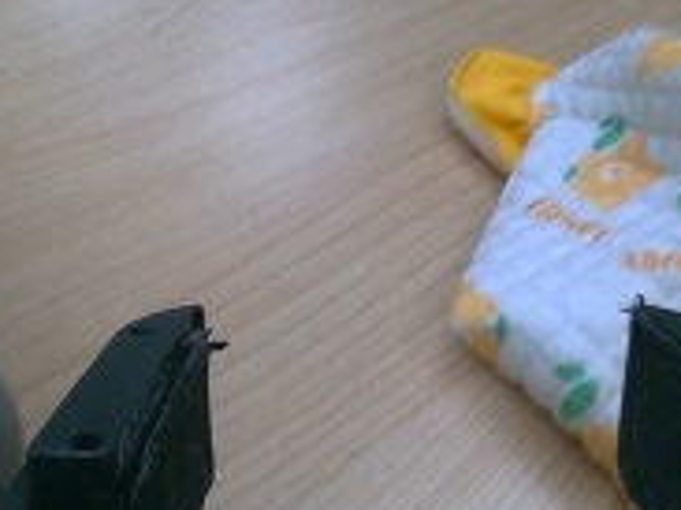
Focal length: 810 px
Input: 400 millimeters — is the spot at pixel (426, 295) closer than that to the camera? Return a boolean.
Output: True
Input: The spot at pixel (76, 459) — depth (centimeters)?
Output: Roughly 7 centimeters
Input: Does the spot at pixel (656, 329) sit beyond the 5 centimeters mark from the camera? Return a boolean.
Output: True
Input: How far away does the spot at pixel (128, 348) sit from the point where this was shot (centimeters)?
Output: Roughly 9 centimeters
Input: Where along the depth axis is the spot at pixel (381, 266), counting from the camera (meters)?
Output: Roughly 0.26 meters
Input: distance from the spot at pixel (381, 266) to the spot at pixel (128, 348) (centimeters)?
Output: Roughly 17 centimeters
